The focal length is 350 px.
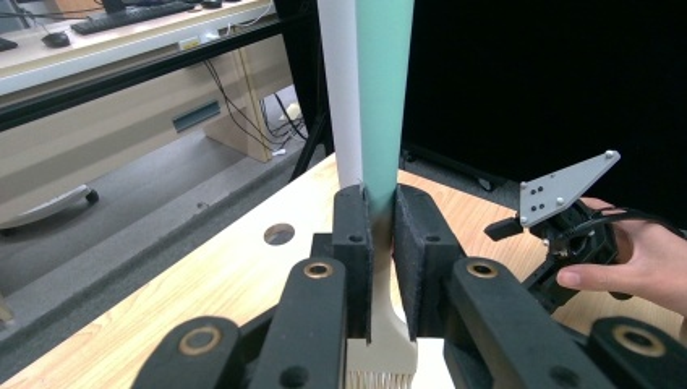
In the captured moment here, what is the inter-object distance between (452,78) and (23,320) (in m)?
1.66

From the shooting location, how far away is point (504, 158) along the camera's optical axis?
1239 millimetres

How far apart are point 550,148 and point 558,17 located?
15.32 inches

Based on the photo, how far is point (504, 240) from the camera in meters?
0.49

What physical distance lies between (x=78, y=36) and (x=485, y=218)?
4.632ft

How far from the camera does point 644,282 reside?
295 mm

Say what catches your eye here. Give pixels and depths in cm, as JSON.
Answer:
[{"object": "brush", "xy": [381, 146], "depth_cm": 9.0}]

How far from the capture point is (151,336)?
0.43 metres

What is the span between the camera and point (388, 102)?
8.3 centimetres

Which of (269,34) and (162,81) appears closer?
(269,34)

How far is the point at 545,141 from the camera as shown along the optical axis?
3.637ft

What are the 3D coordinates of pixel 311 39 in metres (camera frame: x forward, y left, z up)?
(1.234, 0.112, 0.545)

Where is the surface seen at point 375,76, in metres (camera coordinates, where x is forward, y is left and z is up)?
(0.080, -0.007, 0.027)

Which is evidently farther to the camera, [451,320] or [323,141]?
[323,141]

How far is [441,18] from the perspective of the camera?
1102 mm

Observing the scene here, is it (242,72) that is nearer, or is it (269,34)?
(269,34)

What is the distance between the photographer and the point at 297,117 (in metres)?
1.96

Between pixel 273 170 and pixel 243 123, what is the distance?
260mm
